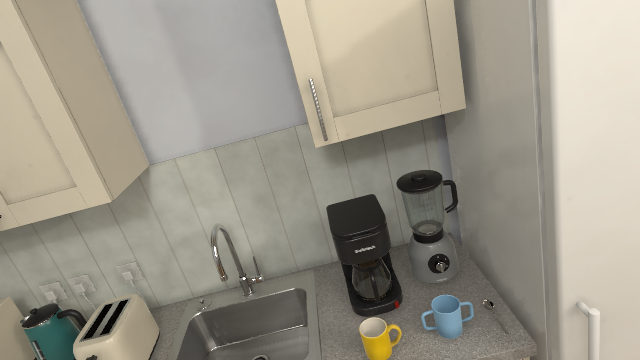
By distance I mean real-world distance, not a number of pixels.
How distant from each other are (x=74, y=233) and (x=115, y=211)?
0.189 meters

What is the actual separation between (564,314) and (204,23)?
1309 mm

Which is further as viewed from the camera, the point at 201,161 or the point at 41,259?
the point at 41,259

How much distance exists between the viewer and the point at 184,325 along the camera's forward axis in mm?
1503

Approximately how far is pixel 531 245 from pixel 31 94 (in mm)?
1328

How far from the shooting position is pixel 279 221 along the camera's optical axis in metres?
1.560

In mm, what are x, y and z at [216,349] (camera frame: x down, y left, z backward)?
(677, 413, -1593)

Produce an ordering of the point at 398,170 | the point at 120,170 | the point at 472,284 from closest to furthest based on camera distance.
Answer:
1. the point at 120,170
2. the point at 472,284
3. the point at 398,170

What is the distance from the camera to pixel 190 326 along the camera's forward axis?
1.518 metres

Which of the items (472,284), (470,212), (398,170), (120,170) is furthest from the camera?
(398,170)

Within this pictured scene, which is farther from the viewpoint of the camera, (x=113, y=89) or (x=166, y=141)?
(x=166, y=141)

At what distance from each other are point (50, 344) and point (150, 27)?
1140mm

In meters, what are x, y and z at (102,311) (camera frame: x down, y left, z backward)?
(0.458, 0.758, -1.390)

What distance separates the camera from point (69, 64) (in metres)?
1.110

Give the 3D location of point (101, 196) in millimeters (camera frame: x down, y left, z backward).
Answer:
(47, 621, -1133)

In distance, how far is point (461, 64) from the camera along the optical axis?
3.760 ft

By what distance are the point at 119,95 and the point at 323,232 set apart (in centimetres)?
88.6

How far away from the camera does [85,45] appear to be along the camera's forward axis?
1.220 m

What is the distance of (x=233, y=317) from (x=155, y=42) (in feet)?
3.423

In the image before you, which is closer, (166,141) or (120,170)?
(120,170)

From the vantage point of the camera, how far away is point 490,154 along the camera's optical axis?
1.108m

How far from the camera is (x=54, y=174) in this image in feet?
3.640

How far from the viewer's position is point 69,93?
107.5cm
